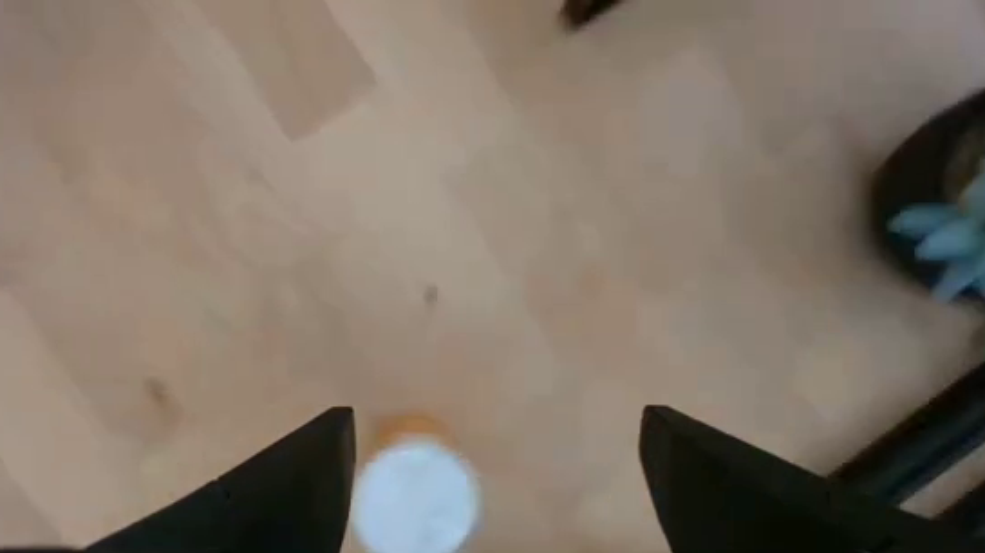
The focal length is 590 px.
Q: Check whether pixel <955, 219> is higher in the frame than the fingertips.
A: Yes.
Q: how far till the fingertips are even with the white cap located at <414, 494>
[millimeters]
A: For the fingertips to be even with the white cap located at <414, 494>, the arm must advance 80 mm.
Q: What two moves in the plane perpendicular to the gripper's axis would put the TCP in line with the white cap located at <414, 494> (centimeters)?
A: To line the gripper up with the white cap located at <414, 494> in its own frame, it should move 2.0 cm left and 7.4 cm down.
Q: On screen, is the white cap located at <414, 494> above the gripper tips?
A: No.
